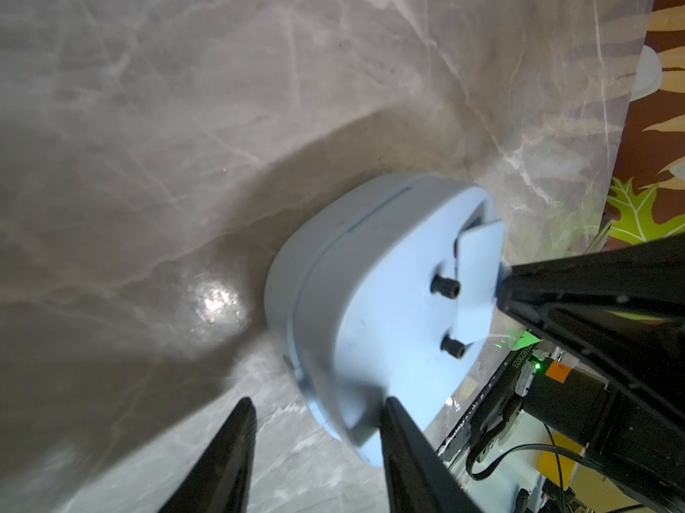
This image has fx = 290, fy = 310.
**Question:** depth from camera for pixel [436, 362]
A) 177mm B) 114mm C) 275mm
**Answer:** B)

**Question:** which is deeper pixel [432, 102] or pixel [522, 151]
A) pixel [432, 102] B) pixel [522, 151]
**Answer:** B)

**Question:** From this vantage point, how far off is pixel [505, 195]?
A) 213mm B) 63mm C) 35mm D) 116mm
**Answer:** A)

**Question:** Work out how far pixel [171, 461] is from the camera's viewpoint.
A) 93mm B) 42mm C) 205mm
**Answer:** A)

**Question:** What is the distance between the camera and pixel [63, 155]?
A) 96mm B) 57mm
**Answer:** B)

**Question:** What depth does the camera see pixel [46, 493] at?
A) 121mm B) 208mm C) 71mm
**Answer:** C)

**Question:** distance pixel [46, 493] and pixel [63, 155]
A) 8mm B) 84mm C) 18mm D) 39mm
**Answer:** B)

